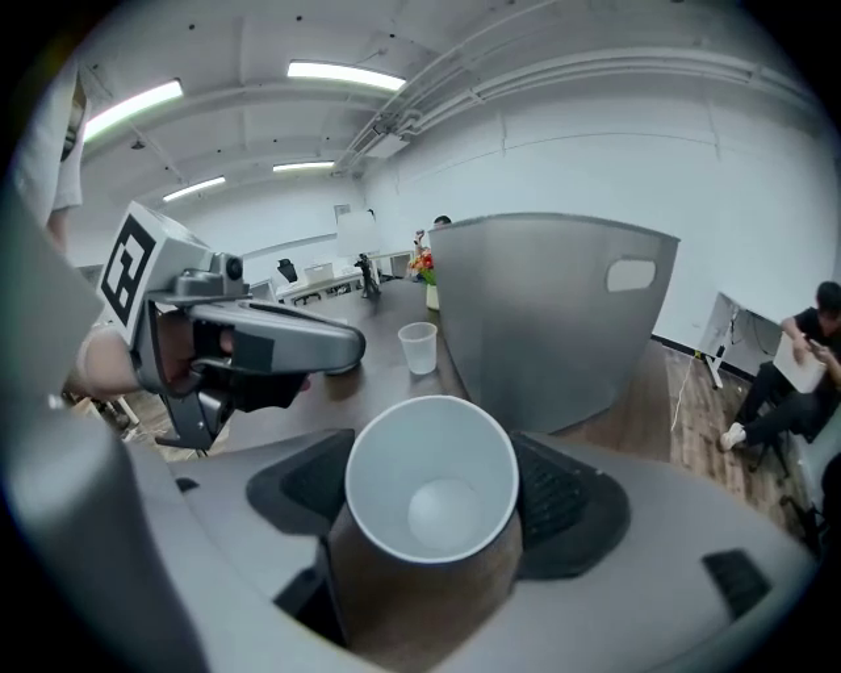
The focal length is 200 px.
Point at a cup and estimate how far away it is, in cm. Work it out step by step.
Position in the image: (427, 356)
Endpoints: (417, 322), (417, 373)
Size in pixels = 373 - 322 = 51 px
Real size ≈ 9.4 cm
Depth = focal length * real size / size in pixels = 200 * 9.4 / 51 = 36.9 cm
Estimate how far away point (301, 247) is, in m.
4.206
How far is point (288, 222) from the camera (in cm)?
378.2
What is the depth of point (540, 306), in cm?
12.1
